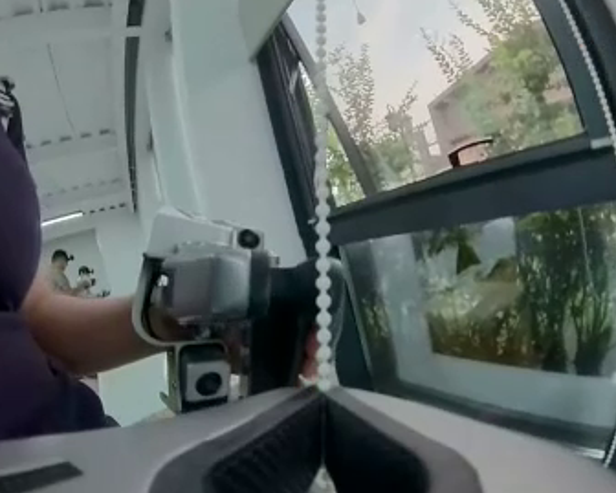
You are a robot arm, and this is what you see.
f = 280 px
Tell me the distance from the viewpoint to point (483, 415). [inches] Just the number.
23.7
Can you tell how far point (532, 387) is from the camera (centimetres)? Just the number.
54.7
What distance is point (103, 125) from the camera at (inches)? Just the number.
102.0
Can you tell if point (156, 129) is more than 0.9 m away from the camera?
yes
